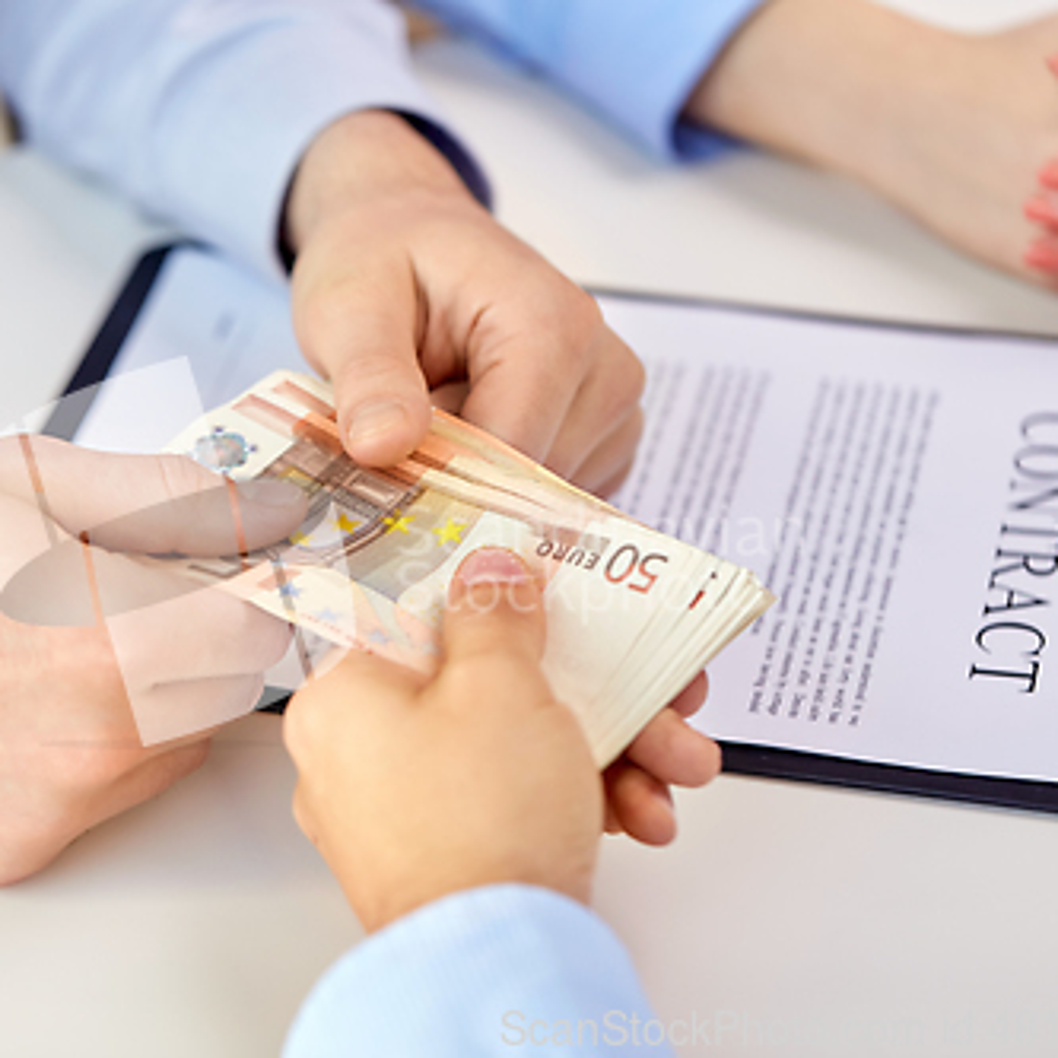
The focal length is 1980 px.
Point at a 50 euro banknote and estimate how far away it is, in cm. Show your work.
Pixel: (446, 519)
Endpoints: (173, 449), (719, 646)
Span in the image = sqrt((719 - 173)^2 + (646 - 449)^2) = 580 px
Physical span ≈ 13.2 cm
Depth = focal length * physical span / span in the image = 1980 * 13.2 / 580 = 45.1 cm
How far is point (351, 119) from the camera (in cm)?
59.6
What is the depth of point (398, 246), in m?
0.526
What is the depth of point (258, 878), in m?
0.444
